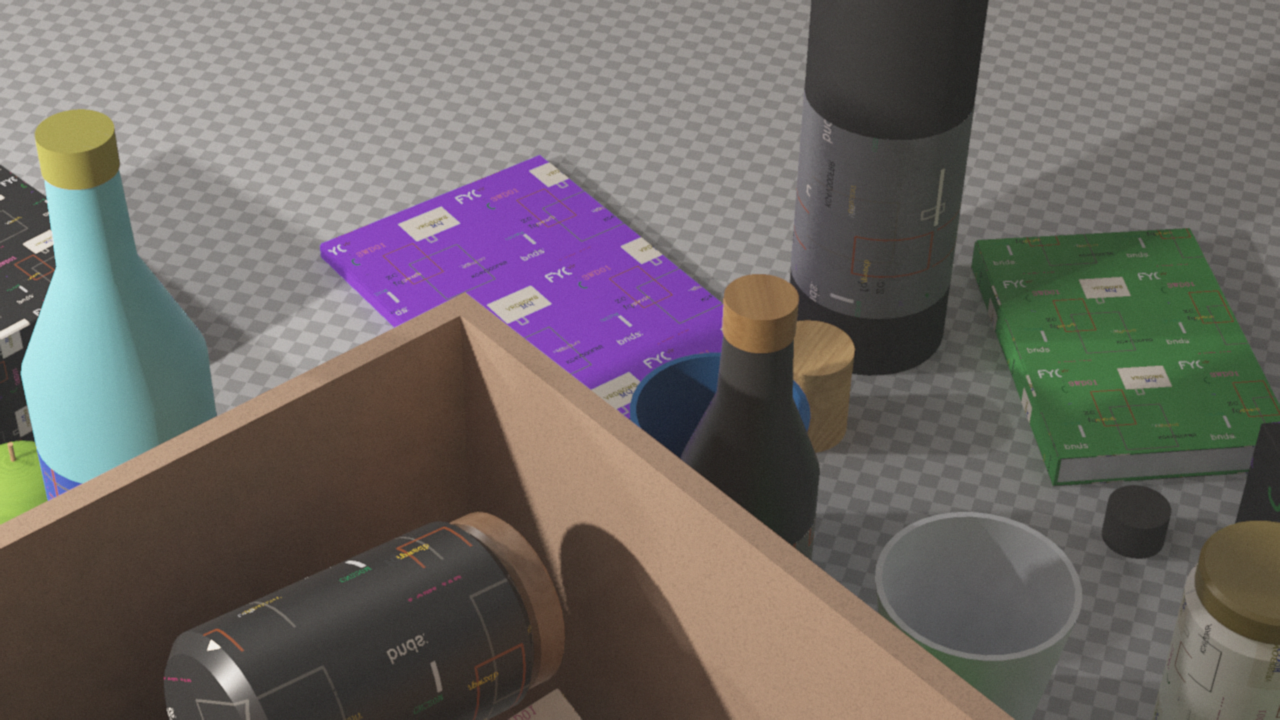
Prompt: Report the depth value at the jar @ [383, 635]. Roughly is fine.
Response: ~796 millimetres

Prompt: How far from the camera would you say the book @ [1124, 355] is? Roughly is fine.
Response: ~1196 millimetres

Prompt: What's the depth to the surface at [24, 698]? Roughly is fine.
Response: ~837 millimetres

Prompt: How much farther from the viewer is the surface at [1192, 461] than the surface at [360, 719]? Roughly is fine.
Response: ~363 millimetres

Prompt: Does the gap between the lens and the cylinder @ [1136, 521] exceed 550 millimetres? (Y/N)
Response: Y

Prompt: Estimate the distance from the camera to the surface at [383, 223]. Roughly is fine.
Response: ~1293 millimetres

